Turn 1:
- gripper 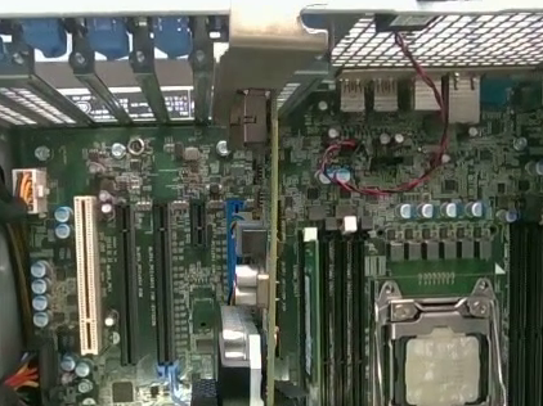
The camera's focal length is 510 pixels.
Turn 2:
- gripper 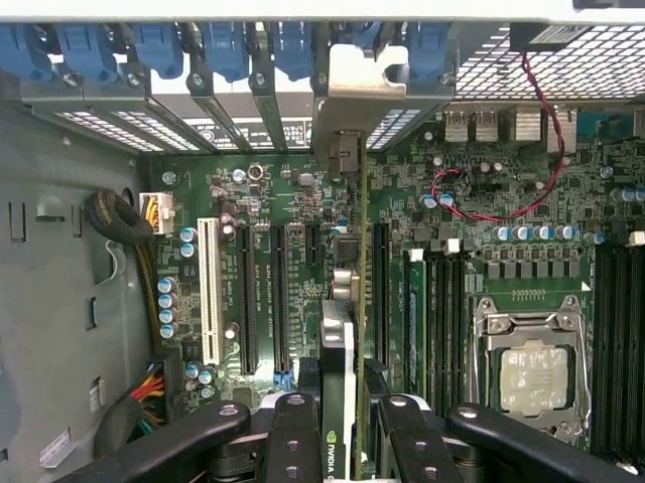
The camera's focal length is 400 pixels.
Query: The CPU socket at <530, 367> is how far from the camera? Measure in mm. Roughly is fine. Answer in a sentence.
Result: The camera's distance to the CPU socket at <530, 367> comes out to 246 millimeters.
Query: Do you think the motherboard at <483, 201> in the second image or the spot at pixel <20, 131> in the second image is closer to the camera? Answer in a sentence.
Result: Of the motherboard at <483, 201> in the second image and the spot at pixel <20, 131> in the second image, the camera is closer to the spot at pixel <20, 131> in the second image.
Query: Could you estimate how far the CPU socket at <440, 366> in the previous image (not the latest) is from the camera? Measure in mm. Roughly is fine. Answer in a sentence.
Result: Seen from the camera, the CPU socket at <440, 366> in the previous image (not the latest) lies at a depth of 293 millimeters.
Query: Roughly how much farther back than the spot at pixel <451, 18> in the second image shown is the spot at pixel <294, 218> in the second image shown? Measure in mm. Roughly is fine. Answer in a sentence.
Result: Seen from the camera, the spot at pixel <294, 218> in the second image shown lies further off than the spot at pixel <451, 18> in the second image shown by about 151 millimeters.
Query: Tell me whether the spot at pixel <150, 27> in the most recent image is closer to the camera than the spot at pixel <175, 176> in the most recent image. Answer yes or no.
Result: Yes.
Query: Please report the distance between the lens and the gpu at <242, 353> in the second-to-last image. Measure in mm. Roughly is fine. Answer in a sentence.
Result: From the lens, the gpu at <242, 353> in the second-to-last image is about 128 millimeters away.
